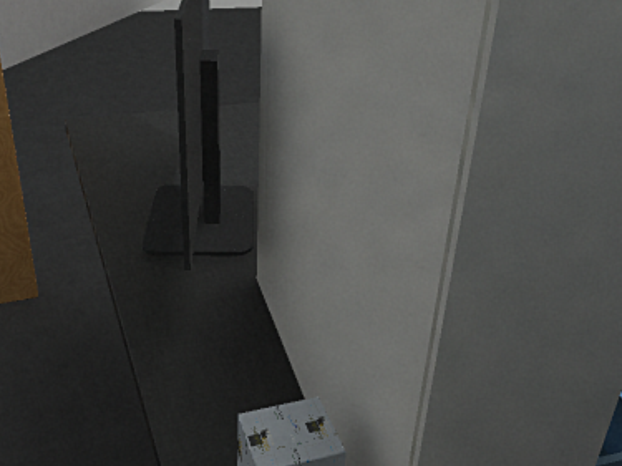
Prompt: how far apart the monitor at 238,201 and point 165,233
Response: 15.4 centimetres.

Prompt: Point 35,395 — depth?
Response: 168.3 centimetres.

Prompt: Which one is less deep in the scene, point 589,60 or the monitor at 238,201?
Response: Point 589,60.

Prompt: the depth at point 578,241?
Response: 46.8 centimetres.

